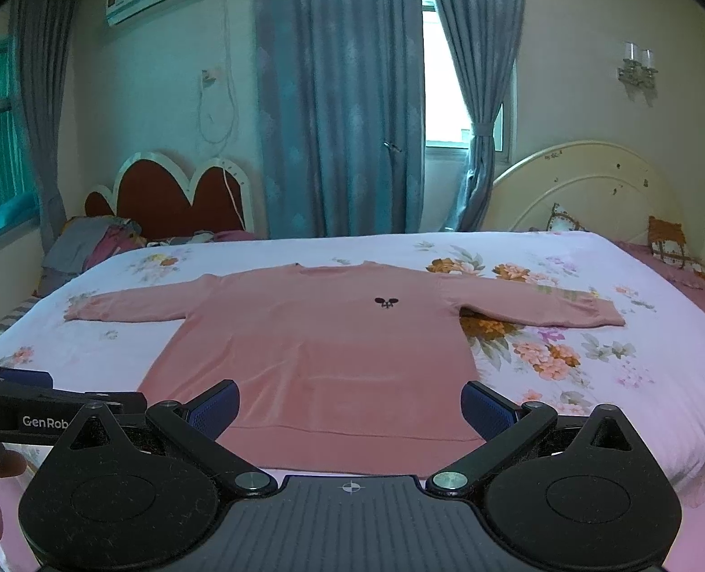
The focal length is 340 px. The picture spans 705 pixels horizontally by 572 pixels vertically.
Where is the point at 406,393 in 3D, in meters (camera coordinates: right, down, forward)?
(0.067, 0.131, 0.393)

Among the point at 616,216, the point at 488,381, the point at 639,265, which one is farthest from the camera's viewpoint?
the point at 616,216

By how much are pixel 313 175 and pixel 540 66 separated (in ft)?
4.665

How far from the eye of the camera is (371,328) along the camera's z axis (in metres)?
0.540

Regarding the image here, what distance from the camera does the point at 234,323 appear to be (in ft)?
1.849

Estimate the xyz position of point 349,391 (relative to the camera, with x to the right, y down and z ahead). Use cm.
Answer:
(-0.4, 13.1, 40.3)

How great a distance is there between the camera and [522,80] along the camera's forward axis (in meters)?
1.393

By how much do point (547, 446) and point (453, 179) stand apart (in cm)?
181.6

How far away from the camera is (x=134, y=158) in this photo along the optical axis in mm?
1681

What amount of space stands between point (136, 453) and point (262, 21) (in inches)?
76.74

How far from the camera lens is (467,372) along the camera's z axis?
42.1 cm

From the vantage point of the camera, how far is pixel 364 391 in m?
0.400

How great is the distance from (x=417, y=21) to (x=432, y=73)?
0.960 ft

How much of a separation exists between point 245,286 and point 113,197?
1830 millimetres

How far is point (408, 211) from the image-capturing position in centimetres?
167.7

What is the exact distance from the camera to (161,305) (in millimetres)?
634

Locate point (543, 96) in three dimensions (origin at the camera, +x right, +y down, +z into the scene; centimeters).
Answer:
(104.3, -105.8, 141.3)

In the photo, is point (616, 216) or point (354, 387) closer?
point (354, 387)

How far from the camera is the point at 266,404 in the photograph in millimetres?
378

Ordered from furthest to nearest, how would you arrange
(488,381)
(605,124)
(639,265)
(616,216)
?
(616,216) > (605,124) > (639,265) > (488,381)

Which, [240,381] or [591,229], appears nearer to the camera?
[240,381]

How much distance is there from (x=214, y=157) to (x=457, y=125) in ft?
4.419

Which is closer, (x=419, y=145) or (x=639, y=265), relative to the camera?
(x=639, y=265)
